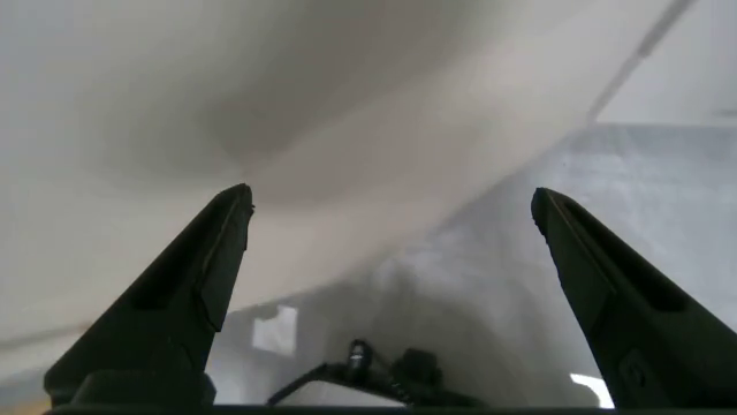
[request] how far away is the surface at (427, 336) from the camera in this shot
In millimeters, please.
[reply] 682
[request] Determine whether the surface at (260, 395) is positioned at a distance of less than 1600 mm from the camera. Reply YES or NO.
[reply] YES
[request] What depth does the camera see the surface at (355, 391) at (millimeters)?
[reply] 469
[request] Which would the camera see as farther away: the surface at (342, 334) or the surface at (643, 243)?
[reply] surface at (342, 334)
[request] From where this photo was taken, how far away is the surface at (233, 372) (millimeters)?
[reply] 856
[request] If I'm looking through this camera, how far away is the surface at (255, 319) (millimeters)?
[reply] 836
